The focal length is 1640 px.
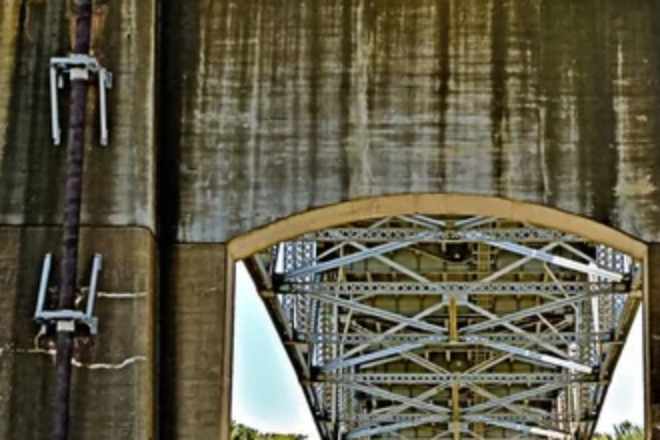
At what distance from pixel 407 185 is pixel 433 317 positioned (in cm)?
2472

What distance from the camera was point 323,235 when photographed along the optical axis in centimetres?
2939

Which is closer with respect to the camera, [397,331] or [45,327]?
[45,327]

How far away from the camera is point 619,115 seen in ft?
49.0

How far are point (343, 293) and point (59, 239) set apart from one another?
779 inches

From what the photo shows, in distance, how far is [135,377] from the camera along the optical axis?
46.8ft

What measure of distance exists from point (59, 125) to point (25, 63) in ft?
2.33

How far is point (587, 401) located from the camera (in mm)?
44087

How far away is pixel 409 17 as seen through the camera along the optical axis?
15257 millimetres

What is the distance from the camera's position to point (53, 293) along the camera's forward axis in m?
14.5

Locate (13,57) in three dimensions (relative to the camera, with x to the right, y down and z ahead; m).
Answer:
(-2.89, -1.49, 15.16)

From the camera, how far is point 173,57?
15334 millimetres

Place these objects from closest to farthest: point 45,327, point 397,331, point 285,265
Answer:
point 45,327 < point 285,265 < point 397,331

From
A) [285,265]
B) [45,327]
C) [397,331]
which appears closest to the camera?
[45,327]

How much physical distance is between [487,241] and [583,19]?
14295mm

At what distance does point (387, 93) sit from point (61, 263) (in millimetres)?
3313

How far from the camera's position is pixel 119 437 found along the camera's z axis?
14117 millimetres

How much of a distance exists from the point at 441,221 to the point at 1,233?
15.8m

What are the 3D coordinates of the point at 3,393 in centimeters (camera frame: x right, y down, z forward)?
(-280, 148, 1434)

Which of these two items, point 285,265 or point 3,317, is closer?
point 3,317

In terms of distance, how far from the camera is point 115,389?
14252 millimetres

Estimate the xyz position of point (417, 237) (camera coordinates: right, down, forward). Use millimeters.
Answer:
(1520, 298, 28695)
